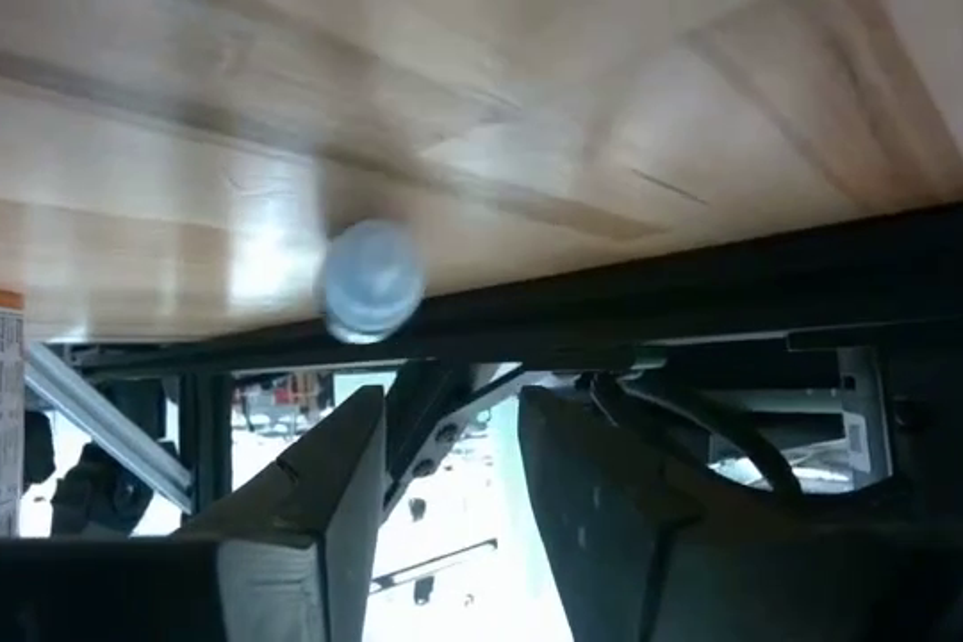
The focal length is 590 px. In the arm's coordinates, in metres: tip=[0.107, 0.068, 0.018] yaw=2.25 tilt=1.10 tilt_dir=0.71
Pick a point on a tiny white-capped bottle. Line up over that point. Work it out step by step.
Tiny white-capped bottle: at (370, 286)
Spot straight below the gripper: (453, 235)
Offset right in the image ~ -0.016 m
Offset up in the image ~ 0.013 m, ignoring height (the point only appears below the landing spot because of the viewpoint)
Image right, in the arm's axes = (cos(yaw), sin(yaw)) = (cos(2.25), sin(2.25)) = (-0.628, 0.778)
Image up, in the arm's axes = (-sin(yaw), cos(yaw)) = (-0.778, -0.628)
Move = offset right * image right + offset up * image up = -0.016 * (-0.628, 0.778) + 0.013 * (-0.778, -0.628) = (0.000, -0.021) m
Goal = tip + move = (0.107, 0.068) + (0.000, -0.021) = (0.107, 0.047) m
Length of the move = sqrt(0.000**2 + (-0.021)**2) = 0.021 m
Lined up before the move (within 0.02 m)? 0.021 >= 0.02, so no
